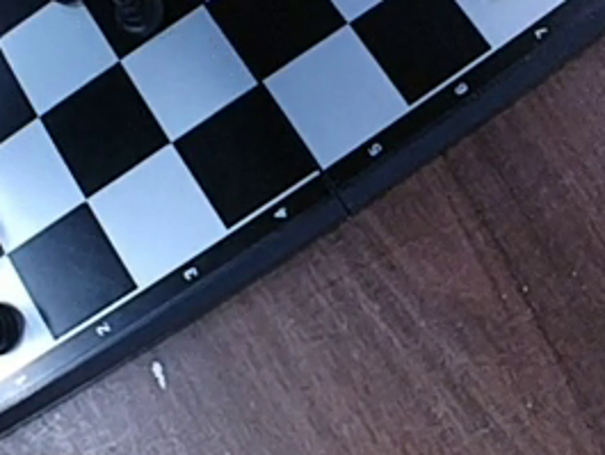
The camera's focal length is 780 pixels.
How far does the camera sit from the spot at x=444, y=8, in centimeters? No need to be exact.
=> 23
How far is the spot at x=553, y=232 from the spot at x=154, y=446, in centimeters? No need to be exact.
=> 14
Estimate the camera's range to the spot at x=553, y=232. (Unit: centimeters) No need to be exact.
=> 24
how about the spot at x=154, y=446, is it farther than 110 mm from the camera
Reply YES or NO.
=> YES.
